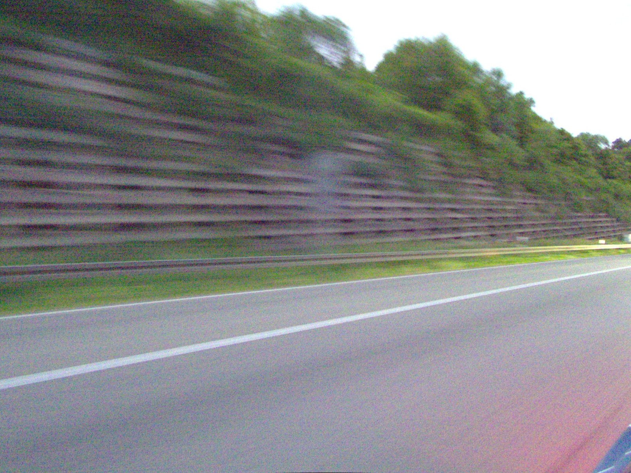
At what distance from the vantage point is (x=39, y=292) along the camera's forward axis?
26.2 feet

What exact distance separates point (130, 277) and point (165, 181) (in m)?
5.39

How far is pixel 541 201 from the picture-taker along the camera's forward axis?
34.3m

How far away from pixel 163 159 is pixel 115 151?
1444 mm

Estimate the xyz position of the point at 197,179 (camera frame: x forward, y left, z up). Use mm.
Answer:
(14292, 4258, 1969)

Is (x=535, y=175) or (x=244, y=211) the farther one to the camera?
(x=535, y=175)

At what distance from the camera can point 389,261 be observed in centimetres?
1493

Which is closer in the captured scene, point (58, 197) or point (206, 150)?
point (58, 197)

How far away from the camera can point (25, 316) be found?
6.93m

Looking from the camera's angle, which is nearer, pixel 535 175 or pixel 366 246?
pixel 366 246

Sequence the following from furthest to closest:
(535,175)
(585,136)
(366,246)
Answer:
(585,136) > (535,175) > (366,246)

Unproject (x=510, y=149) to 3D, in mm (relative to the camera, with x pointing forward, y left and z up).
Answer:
(32131, -16235, 6939)

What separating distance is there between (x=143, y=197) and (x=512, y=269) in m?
14.4

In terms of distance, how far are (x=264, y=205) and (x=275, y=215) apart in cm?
65

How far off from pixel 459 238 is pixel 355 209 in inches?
367

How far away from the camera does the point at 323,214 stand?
1773 cm

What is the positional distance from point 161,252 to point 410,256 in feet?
29.4

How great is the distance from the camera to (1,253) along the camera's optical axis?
34.5ft

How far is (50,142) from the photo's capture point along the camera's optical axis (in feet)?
38.7

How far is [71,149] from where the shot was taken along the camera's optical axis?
39.3ft

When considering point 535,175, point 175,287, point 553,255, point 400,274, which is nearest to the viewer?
point 175,287

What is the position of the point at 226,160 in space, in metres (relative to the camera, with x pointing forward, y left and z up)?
(14.72, 3.31, 2.73)

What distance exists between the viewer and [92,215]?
12022 millimetres
